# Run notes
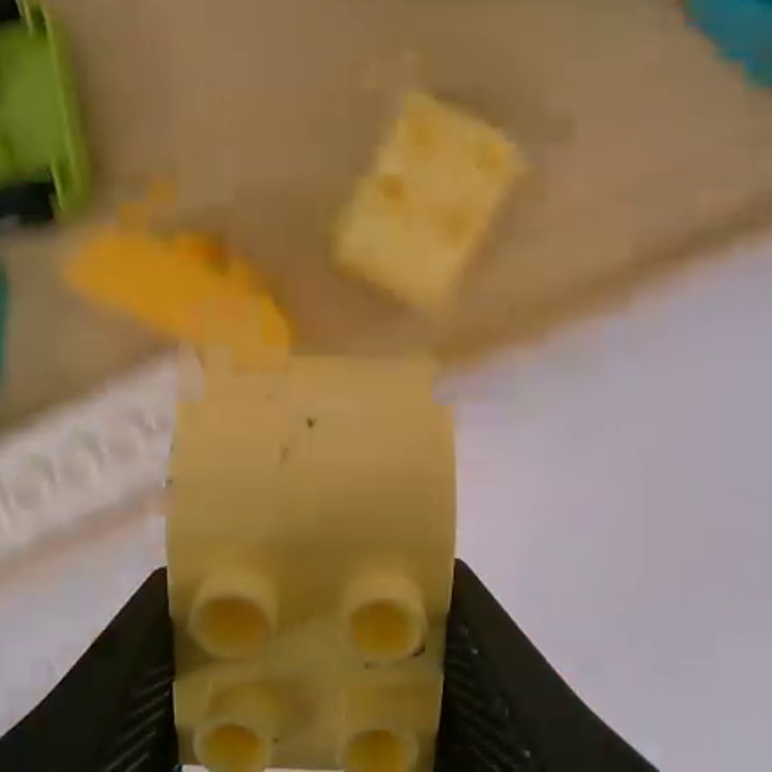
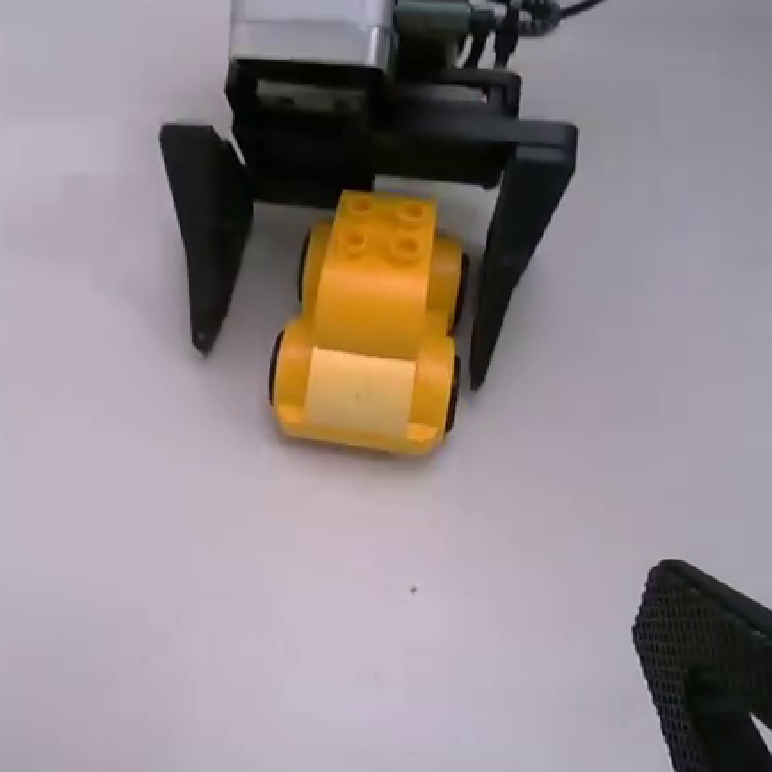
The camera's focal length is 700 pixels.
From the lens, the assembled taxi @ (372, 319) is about 206 mm away.
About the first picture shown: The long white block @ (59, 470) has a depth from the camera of 194 mm.
